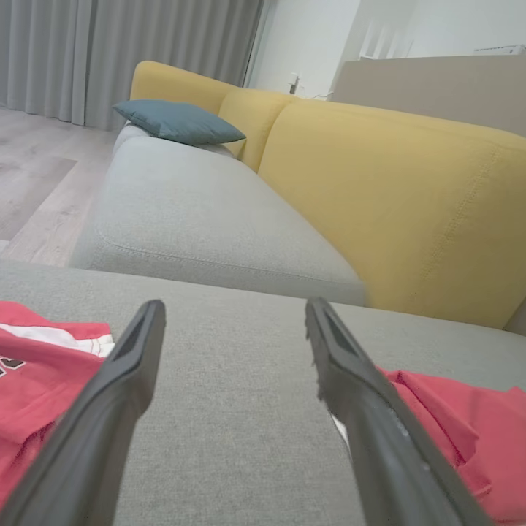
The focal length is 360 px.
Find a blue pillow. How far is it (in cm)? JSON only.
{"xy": [176, 121], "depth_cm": 155.5}
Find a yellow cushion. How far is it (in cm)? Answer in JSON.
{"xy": [439, 198], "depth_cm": 64.2}
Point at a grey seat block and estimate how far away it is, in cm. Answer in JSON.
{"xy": [192, 223], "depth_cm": 66.9}
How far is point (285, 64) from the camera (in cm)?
236.2
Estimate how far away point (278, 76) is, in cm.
246.7
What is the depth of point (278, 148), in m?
1.424
